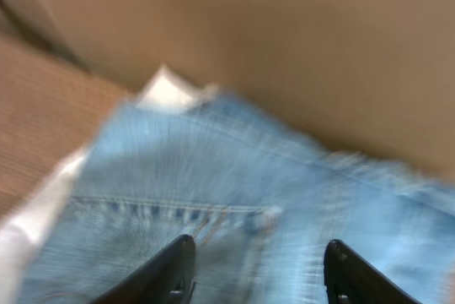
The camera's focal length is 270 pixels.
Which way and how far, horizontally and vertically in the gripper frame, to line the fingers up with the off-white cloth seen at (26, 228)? 14.6 centimetres to the left / 4.5 centimetres down.
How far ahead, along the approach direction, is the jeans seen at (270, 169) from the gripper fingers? 7.1 centimetres.
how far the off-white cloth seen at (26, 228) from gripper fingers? 16.5 centimetres.
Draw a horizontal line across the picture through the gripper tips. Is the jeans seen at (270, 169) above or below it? Above.
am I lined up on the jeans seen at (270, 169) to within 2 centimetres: Yep.
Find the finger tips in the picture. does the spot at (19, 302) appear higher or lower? Lower.
